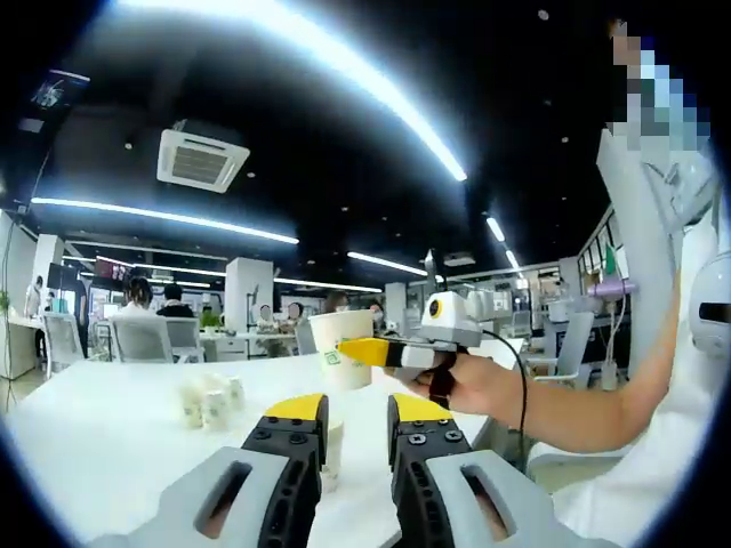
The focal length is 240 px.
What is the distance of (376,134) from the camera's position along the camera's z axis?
2.04 meters

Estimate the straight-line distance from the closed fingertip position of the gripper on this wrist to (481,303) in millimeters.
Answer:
224

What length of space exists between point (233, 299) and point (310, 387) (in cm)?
455.9

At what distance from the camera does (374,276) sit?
5574 millimetres

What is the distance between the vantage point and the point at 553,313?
7.294ft

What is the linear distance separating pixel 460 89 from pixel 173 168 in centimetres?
280.7

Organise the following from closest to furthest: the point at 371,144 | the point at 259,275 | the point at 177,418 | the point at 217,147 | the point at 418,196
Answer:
1. the point at 177,418
2. the point at 217,147
3. the point at 371,144
4. the point at 418,196
5. the point at 259,275

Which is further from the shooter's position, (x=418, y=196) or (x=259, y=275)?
(x=259, y=275)

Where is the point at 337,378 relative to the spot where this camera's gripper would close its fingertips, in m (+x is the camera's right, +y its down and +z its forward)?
(-0.024, 0.047, 0.116)

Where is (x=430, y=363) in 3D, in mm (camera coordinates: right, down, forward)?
(72, 84, 242)

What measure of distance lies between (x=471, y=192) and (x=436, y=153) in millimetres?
1167

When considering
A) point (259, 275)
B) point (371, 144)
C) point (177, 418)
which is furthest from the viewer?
point (259, 275)

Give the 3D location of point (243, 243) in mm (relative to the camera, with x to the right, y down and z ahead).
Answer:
(-2410, -838, 4446)

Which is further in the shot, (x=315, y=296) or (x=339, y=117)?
(x=315, y=296)

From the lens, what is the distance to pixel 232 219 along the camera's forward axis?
3405 mm

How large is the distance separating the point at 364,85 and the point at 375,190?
1.62 metres

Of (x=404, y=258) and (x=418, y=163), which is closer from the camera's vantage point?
(x=418, y=163)

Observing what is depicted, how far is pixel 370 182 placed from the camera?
285.3 cm

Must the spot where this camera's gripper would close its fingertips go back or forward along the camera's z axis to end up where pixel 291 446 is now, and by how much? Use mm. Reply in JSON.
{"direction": "back", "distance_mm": 58}

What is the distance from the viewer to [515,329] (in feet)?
13.97

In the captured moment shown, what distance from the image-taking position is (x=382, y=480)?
0.25 m

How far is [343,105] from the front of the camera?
1674 mm

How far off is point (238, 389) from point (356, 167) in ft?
8.65

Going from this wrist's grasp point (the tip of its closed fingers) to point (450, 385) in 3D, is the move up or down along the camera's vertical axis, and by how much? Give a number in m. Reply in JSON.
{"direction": "down", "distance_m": 0.078}

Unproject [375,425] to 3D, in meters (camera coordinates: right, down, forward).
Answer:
(0.026, 0.295, 0.449)

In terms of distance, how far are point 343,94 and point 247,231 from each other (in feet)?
9.18

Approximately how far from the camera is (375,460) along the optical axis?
30.9 cm
